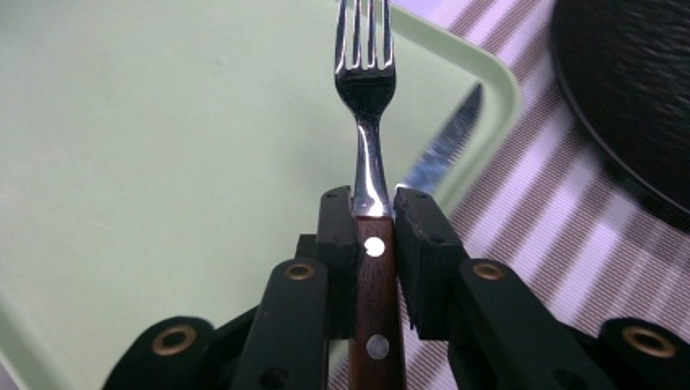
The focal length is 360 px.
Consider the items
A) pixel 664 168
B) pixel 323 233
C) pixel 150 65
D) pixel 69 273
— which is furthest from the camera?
pixel 150 65

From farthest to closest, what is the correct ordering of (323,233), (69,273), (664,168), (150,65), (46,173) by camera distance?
(150,65), (46,173), (69,273), (664,168), (323,233)

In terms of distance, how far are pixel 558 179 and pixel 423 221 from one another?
133 millimetres

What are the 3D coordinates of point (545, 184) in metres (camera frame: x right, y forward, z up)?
(0.101, 0.177, 0.005)

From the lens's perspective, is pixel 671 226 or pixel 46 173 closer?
pixel 671 226

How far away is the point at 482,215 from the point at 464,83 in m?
0.08

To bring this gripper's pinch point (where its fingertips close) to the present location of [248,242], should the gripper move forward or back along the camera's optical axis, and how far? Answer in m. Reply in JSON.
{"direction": "forward", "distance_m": 0.064}

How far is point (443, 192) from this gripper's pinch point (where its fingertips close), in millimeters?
73

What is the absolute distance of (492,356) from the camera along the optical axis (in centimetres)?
5.3

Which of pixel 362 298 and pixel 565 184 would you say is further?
pixel 565 184

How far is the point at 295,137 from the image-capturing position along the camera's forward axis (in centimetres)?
19.6

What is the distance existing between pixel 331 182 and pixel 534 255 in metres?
0.10

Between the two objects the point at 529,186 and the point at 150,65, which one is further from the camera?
the point at 150,65

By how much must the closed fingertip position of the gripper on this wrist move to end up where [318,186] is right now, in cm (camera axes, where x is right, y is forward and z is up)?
(-2.3, 7.2, 1.1)

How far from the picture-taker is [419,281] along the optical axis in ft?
0.24

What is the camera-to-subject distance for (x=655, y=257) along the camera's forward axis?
0.527ft

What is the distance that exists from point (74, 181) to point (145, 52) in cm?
9.4

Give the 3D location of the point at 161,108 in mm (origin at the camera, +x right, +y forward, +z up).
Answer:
(-110, 212, 52)

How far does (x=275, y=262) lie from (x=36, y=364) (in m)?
0.12

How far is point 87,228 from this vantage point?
0.19 metres

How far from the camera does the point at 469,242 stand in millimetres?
170

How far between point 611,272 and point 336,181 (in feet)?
0.44

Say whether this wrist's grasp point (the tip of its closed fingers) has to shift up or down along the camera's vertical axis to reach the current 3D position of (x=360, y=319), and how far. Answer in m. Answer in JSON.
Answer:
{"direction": "down", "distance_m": 0.023}

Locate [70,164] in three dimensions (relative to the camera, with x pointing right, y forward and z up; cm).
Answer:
(-15.8, 20.3, 1.7)

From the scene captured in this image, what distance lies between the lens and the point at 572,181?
177 mm

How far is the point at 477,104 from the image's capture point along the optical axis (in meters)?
0.19

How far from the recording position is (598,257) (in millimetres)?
163
